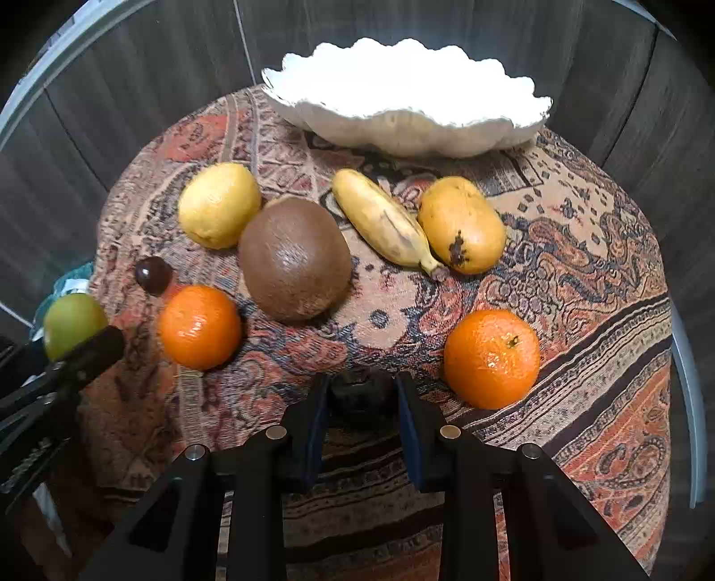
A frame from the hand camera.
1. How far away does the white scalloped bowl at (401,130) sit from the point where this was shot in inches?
Looks like 6 in.
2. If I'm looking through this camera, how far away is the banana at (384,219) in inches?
I'd say 6 in.
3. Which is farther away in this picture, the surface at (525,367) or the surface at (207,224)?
My answer is the surface at (207,224).
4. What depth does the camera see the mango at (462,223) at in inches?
It's about 5 in away.
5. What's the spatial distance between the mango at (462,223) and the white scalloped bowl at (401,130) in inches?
approx 3 in
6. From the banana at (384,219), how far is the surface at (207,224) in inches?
approx 4 in
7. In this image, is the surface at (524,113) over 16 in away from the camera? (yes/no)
no
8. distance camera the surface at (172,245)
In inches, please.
Somewhere near 7 in.
